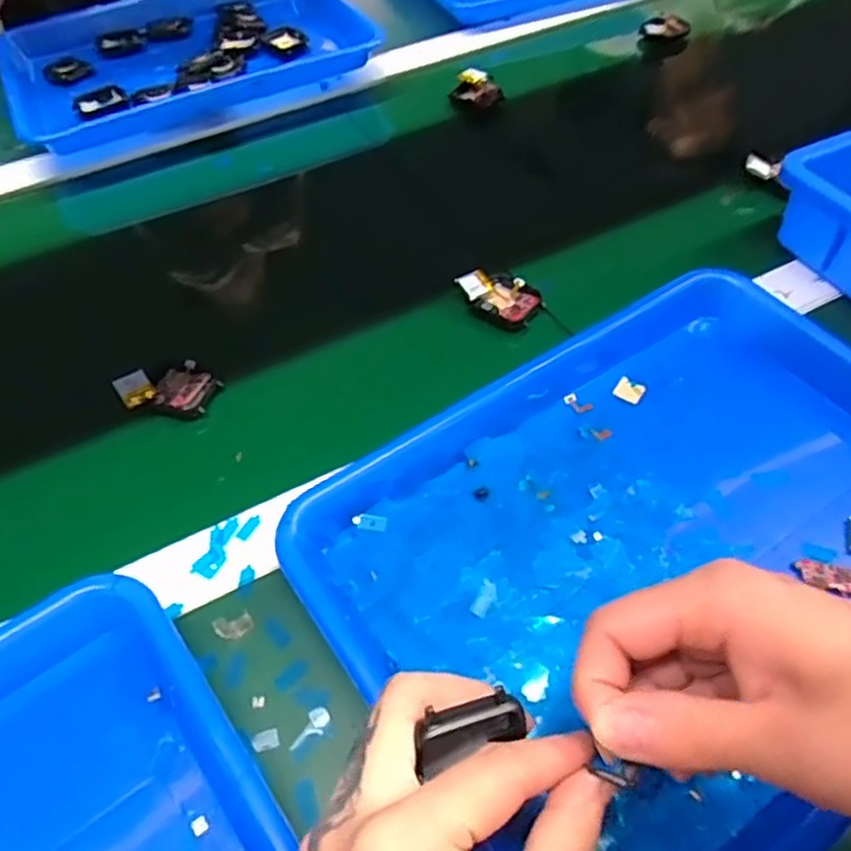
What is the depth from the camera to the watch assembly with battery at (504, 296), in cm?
48.4
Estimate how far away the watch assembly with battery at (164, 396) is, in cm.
44.2
